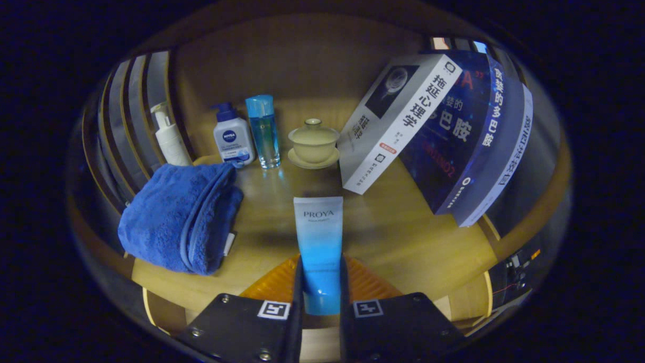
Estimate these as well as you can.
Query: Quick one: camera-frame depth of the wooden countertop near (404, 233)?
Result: 18.3 centimeters
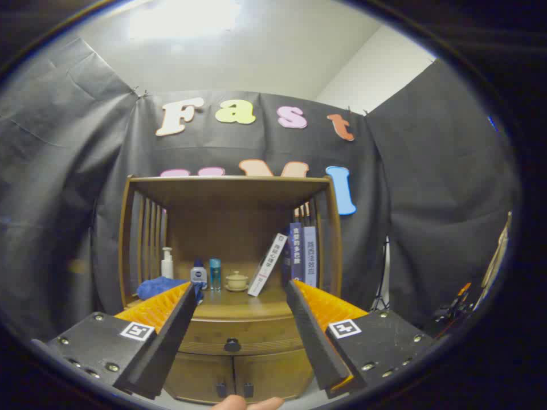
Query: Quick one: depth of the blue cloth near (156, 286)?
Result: 39.1 centimeters
